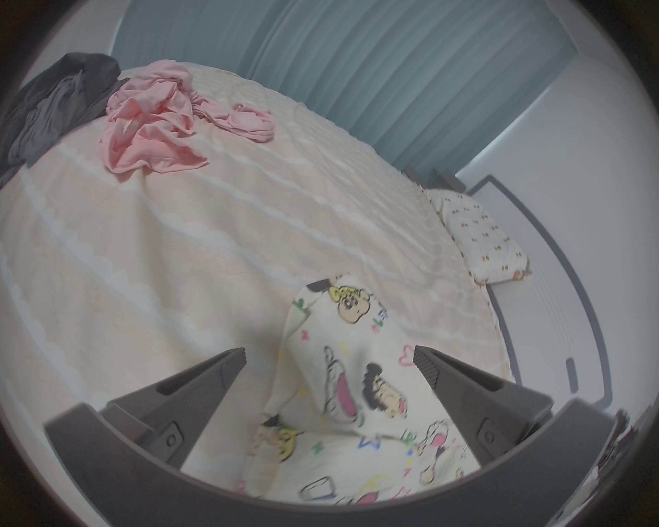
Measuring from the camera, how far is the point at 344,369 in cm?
13.5

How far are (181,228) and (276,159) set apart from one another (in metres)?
0.21

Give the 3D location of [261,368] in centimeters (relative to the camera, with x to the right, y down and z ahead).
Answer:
(-4.6, 7.1, 10.6)

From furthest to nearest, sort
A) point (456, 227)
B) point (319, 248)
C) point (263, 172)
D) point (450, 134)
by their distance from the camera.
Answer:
1. point (450, 134)
2. point (456, 227)
3. point (263, 172)
4. point (319, 248)

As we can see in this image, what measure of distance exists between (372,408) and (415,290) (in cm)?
20.1

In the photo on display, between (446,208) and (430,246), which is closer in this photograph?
(430,246)

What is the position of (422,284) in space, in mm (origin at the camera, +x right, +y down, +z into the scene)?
(170, 38, 301)

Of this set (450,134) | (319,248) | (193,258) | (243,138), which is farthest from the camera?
(450,134)

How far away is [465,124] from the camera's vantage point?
2.971 ft

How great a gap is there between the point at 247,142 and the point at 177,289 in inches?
11.02

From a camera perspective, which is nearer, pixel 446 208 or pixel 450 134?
pixel 446 208

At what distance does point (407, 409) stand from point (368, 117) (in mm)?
1394

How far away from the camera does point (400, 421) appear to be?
0.423 feet

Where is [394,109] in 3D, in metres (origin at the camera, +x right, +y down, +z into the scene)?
(0.433, -1.008, 0.894)

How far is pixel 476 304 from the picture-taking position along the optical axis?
0.47 meters

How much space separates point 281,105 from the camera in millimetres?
512

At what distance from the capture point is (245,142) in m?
0.25

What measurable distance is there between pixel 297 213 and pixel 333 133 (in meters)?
0.61

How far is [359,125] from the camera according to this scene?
1004 millimetres

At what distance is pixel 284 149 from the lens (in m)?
0.30

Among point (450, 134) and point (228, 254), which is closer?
point (228, 254)

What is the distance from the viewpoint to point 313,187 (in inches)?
10.79

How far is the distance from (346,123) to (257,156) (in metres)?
1.10
